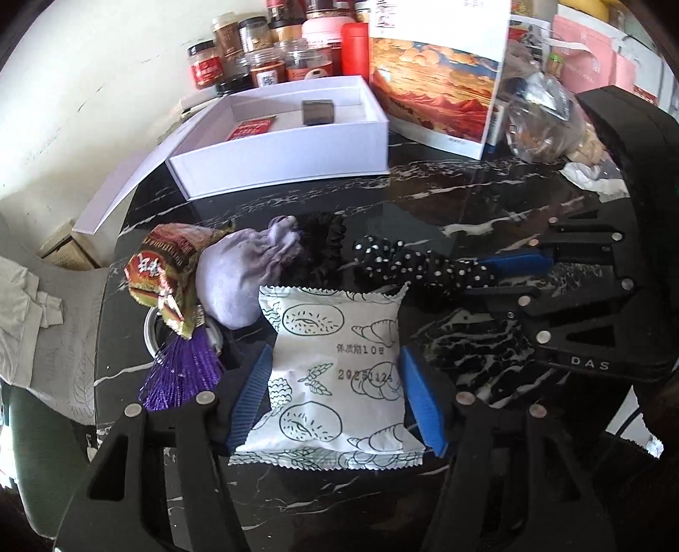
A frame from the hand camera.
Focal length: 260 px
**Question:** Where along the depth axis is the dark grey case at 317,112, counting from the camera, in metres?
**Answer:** 0.304 m or so.

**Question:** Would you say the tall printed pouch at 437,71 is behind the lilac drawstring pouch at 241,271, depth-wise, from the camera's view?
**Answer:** Yep.

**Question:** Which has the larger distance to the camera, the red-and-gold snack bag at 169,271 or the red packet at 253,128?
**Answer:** The red packet is further away.

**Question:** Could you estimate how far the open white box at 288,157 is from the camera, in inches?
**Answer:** Close to 9.1 in.

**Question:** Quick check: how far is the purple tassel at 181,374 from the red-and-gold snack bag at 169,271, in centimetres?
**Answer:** About 6.6 cm, straight-line.

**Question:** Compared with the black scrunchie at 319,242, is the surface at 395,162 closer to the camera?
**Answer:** Nope.

